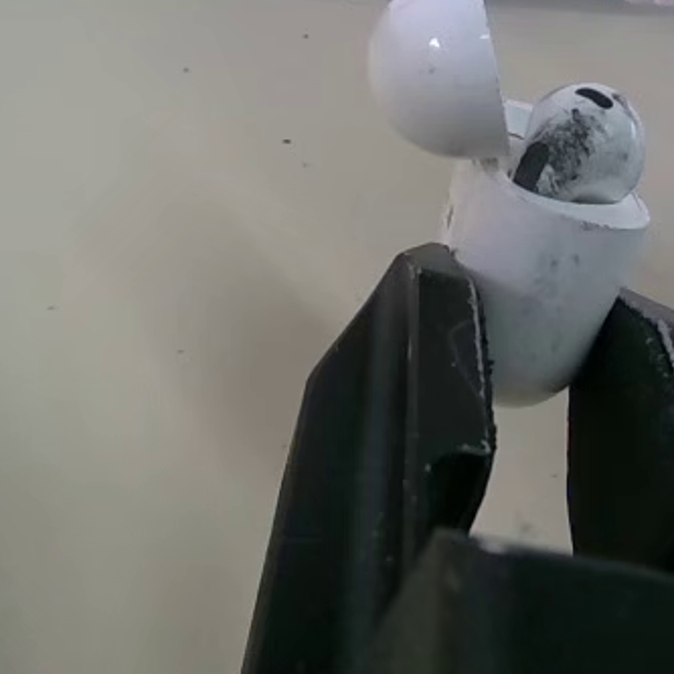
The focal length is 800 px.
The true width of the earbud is 1.2 centimetres.
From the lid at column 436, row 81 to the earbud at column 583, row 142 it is 1.5 centimetres.
